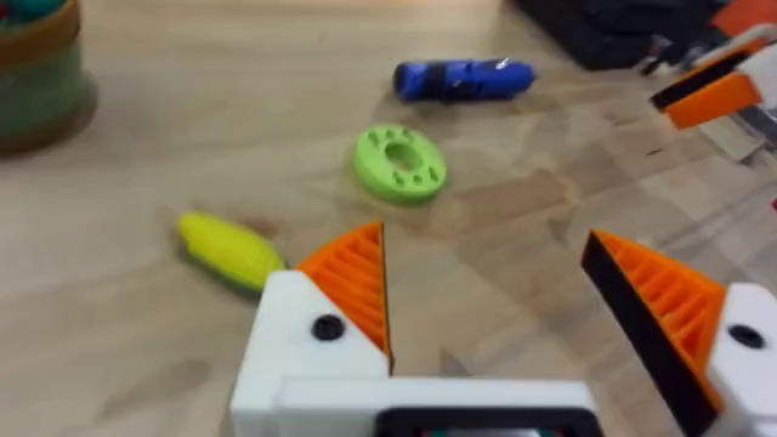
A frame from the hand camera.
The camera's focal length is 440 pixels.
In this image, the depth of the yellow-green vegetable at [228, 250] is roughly 28.2 centimeters.
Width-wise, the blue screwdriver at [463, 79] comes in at 4.9 centimeters.
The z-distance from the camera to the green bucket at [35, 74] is 26.0 centimeters.
